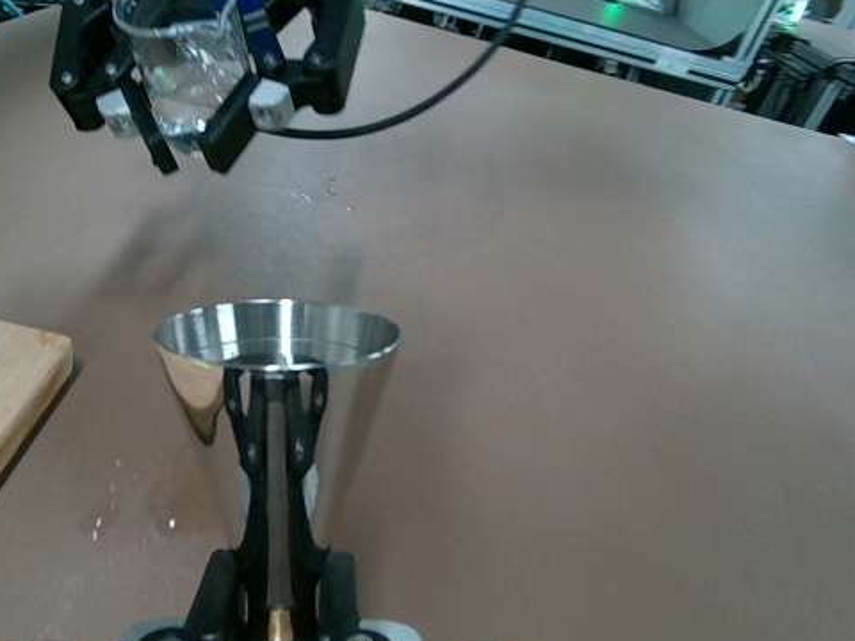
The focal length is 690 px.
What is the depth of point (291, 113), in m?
0.271
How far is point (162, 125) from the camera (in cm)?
27.3
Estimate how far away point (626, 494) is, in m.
0.322
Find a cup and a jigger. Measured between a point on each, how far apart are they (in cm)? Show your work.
Cup: pixel (179, 13), depth ≈ 26.3 cm
Jigger: pixel (276, 381), depth ≈ 11.5 cm
Difference in the image plane ≈ 13.9 cm
Depth difference = 26.3 − 11.5 = 14.8 cm
Total distance = √(difference in the image plane² + depth difference²) = √(13.9² + 14.8²) = 20.3 cm
